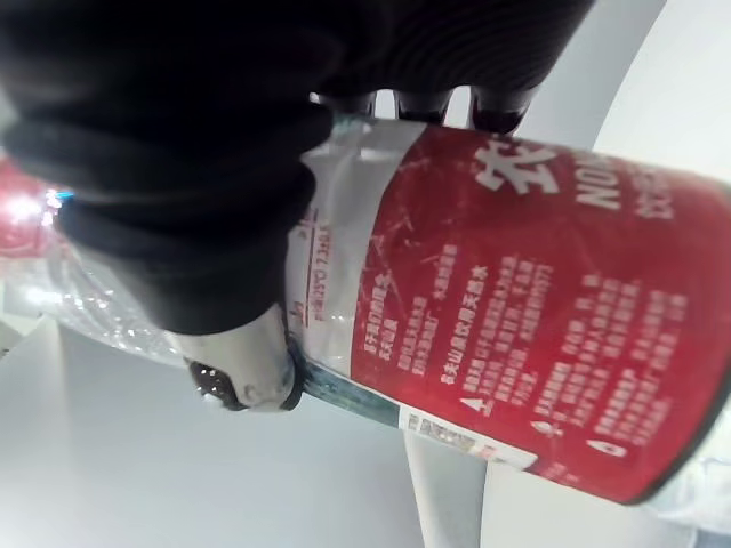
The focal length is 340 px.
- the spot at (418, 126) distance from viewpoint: 7.5 centimeters
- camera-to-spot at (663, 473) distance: 6.5 centimeters
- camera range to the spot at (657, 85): 34.3 centimeters
